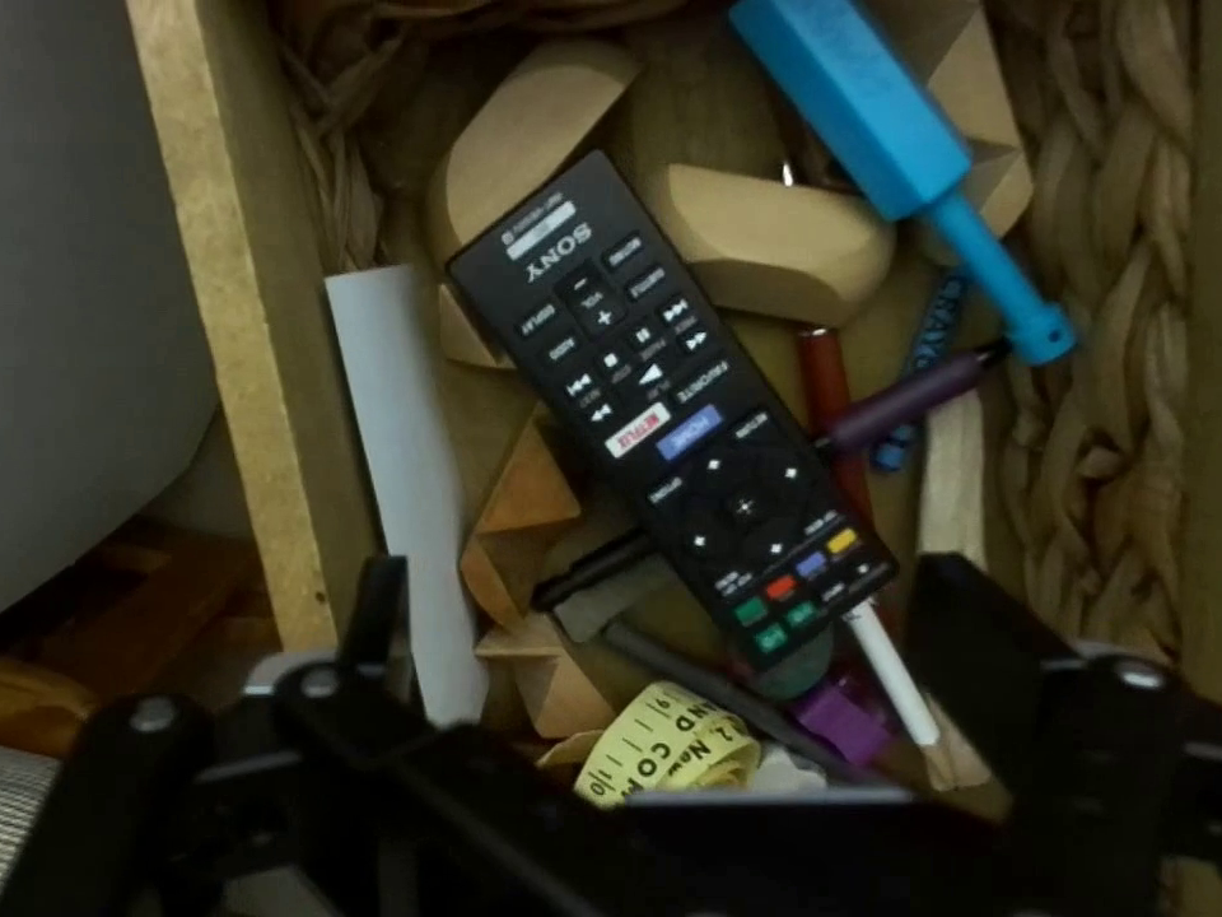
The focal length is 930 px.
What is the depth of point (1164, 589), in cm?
20.7
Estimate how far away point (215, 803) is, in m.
0.109
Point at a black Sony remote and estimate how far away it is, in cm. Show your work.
Location: (674, 408)
Edge pixels: (515, 206), (829, 628)
Size in the image = √((829 - 515)² + (628 - 206)²) = 526 px
Physical size ≈ 12.3 cm
Distance from the camera = focal length · physical size / size in the image = 930 · 12.3 / 526 = 21.7 cm
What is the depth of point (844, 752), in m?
0.272
